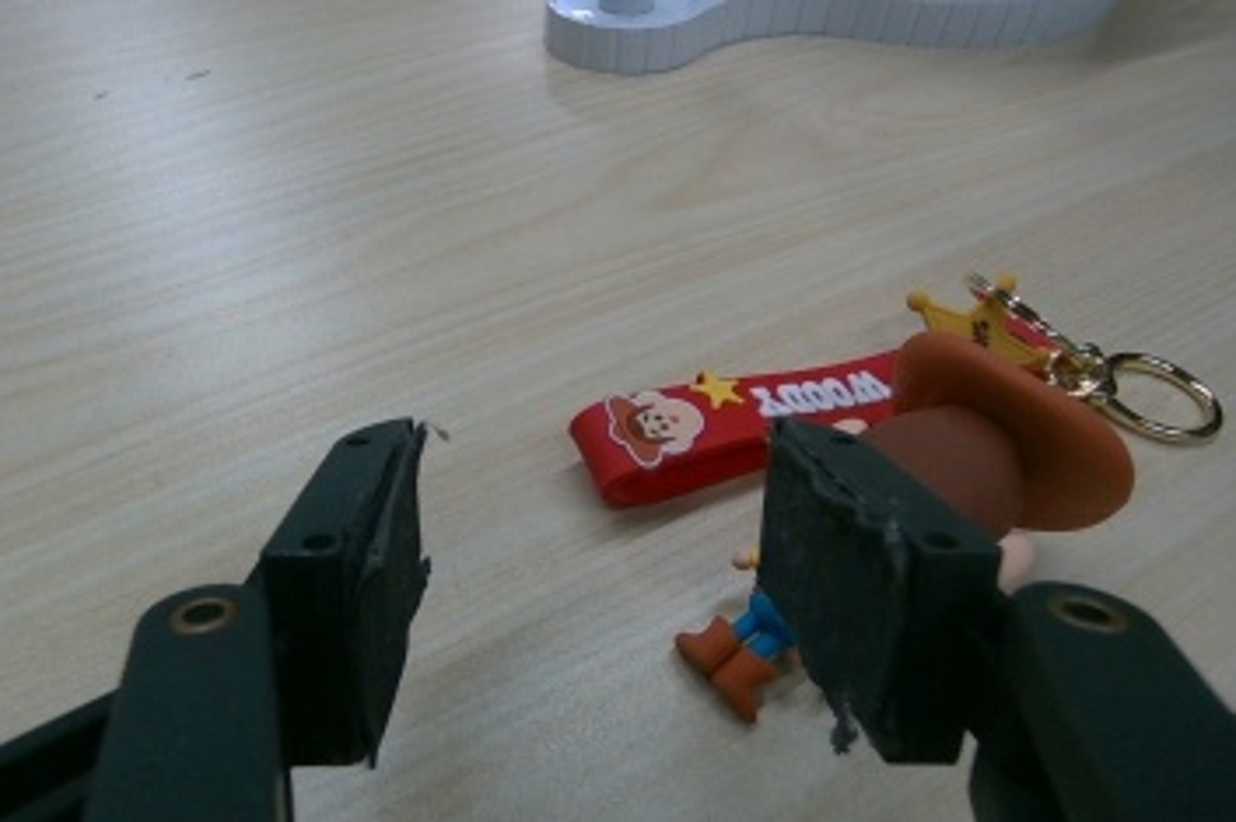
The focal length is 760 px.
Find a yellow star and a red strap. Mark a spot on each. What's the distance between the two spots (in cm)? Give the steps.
Yellow star: pixel (719, 390), depth ≈ 14.3 cm
Red strap: pixel (674, 438), depth ≈ 13.3 cm
Offset across the image ≈ 1.4 cm
Depth offset = 14.3 - 13.3 = 1.0 cm
Total distance = sqrt(offset across the image^2 + depth offset^2) = sqrt(1.4^2 + 1.0^2) = 1.7 cm
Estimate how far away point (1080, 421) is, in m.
0.109
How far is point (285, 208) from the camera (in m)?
0.209
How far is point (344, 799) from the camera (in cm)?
10.6
